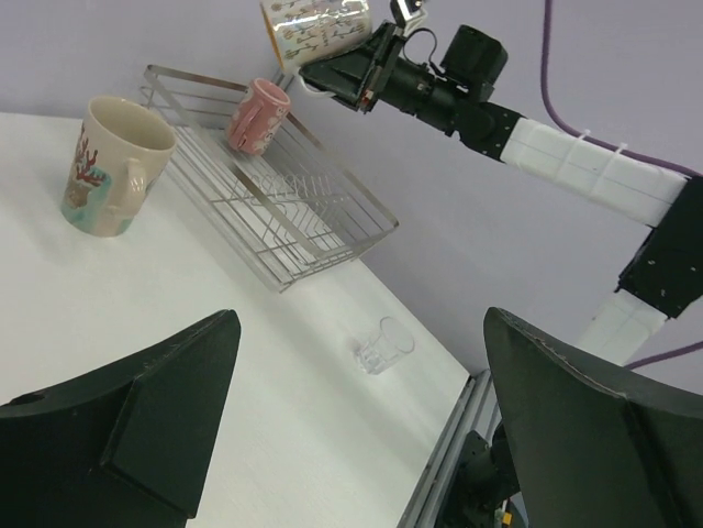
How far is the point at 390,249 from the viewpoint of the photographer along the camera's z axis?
0.893 meters

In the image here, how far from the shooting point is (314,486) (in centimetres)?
44.8

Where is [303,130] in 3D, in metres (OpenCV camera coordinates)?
(-0.113, -0.282, 0.900)

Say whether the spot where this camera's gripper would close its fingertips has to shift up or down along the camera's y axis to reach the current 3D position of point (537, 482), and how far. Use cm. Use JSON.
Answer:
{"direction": "down", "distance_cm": 3.4}

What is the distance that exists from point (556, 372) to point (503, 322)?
3.7 centimetres

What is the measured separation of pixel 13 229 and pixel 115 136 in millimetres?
148

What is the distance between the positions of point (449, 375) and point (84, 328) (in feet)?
1.895

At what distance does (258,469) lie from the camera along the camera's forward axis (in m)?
0.424

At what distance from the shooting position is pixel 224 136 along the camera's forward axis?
0.847 m

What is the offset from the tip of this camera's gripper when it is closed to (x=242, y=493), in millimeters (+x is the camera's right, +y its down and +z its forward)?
(-108, 194, 247)

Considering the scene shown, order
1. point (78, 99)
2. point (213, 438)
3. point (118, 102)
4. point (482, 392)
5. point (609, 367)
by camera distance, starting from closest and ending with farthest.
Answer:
point (609, 367) < point (213, 438) < point (118, 102) < point (78, 99) < point (482, 392)

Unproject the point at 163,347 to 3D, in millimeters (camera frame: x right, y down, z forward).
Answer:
(-48, 20, 106)

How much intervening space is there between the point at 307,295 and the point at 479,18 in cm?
55.9

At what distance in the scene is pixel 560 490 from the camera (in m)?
0.091

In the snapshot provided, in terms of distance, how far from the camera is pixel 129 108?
0.481m

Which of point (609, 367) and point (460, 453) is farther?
point (460, 453)

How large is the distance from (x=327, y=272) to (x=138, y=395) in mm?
675

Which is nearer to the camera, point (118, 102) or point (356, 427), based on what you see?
point (118, 102)

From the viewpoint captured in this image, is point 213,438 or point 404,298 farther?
point 404,298

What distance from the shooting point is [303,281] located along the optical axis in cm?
69.4

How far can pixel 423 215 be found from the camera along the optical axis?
0.848 meters

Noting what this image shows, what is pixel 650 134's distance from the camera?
667 mm

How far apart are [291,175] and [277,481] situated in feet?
2.154

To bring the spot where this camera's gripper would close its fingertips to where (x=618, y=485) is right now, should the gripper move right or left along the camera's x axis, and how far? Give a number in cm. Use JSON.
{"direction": "right", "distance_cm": 4.2}

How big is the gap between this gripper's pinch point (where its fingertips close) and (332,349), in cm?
48.3

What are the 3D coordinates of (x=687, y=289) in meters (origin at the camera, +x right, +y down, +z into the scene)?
(0.318, 0.024, 0.409)

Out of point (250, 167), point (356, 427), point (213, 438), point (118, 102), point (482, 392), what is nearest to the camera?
point (213, 438)
